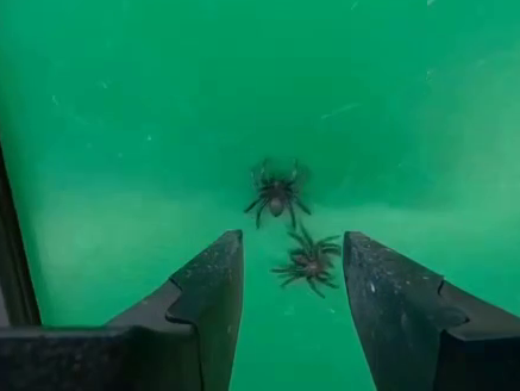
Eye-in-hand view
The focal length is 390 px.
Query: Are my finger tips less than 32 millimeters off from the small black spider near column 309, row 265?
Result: no
